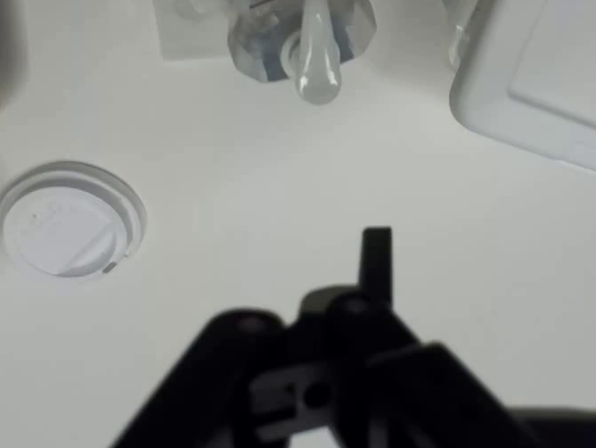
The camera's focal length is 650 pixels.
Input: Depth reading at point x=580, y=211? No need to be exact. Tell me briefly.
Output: 51 cm or so.
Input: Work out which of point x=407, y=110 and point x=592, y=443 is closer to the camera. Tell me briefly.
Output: Point x=592, y=443 is in front.
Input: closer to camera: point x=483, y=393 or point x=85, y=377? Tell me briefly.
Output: Point x=483, y=393.
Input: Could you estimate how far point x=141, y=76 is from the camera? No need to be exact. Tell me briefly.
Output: I'd estimate 43 cm.
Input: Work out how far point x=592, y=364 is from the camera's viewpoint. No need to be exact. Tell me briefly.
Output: Maybe 59 cm.
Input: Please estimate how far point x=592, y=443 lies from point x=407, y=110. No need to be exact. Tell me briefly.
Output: It comes to 39 cm.
